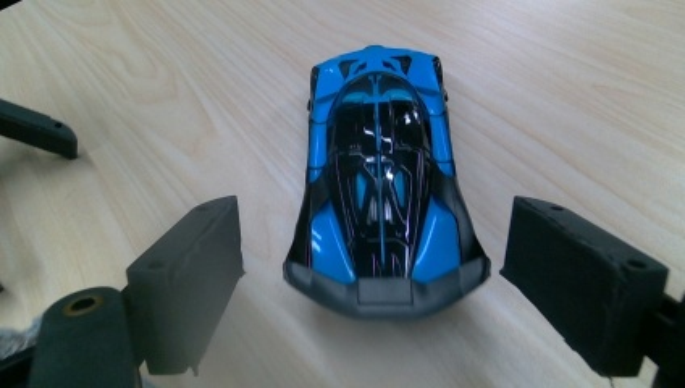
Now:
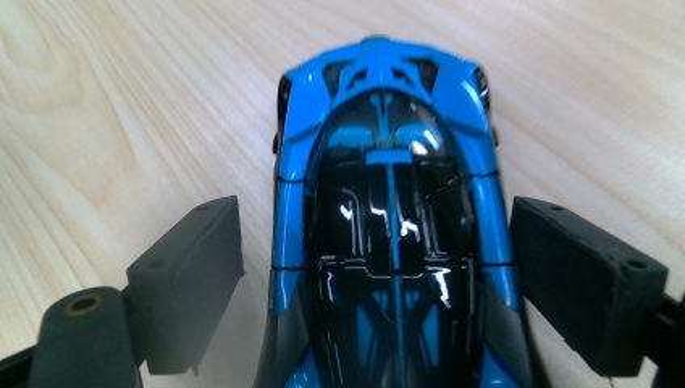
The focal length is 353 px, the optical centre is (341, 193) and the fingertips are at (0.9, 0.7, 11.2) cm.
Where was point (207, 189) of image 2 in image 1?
[262, 143]
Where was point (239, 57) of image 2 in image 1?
[283, 65]
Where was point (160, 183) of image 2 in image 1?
[231, 141]
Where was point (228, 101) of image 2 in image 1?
[276, 91]
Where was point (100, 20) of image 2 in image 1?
[188, 47]
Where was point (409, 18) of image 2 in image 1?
[398, 35]
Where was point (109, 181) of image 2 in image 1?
[197, 141]
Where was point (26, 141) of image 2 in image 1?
[141, 120]
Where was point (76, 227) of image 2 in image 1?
[176, 168]
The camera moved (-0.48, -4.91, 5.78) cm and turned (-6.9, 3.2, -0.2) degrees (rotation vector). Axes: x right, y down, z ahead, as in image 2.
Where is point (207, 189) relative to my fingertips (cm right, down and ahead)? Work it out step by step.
Match in image 1: (262, 143)
Lens distortion: small
Corrected for the turn = (262, 143) rotated by (6.9, -3.2, 0.2) degrees = (239, 97)
Shift in y = 97 - 189 = -92 px
Pixels from centre = 97 - 193 = -96 px
Depth = (focal length * move down - pixels from centre * move ahead) / shift = (353 * (-4.91) - (-96) * 5.78) / (-92) = (-1733.23 - (-554.88)) / (-92) = -1178.35 / (-92) = 12.8 cm
Right of the camera = (x - centre x) * depth / focal length = (207 - 341) * 12.8 / 353 = -4.9 cm
Down from the camera = (y - centre y) * depth / focal length = (189 - 193) * 12.8 / 353 = -0.1 cm
Offset = (right, down, depth) - fingertips = (-4.9, -0.1, 12.8) - (0.9, 0.7, 11.2) = (-5.8, -0.8, 1.6) cm
If I closed now, would that point be between the fingertips? no
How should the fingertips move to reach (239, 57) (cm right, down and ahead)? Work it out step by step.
Match in image 1: (283, 65)
Lens distortion: small
Corrected for the turn = (283, 65) rotated by (6.9, -3.2, 0.2) degrees = (259, 12)
Shift in y = 12 - 57 = -45 px
Pixels from centre = 12 - 193 = -181 px
Depth = (focal length * move down - pixels from centre * move ahead) / shift = (353 * (-4.91) - (-181) * 5.78) / (-45) = (-1733.23 - (-1046.18)) / (-45) = -687.05 / (-45) = 15.3 cm
Right of the camera = (x - centre x) * depth / focal length = (239 - 341) * 15.3 / 353 = -4.4 cm
Down from the camera = (y - centre y) * depth / focal length = (57 - 193) * 15.3 / 353 = -5.9 cm
Offset = (right, down, depth) - fingertips = (-4.4, -5.9, 15.3) - (0.9, 0.7, 11.2) = (-5.3, -6.6, 4.1) cm
If I closed now, would that point be between the fingertips? no
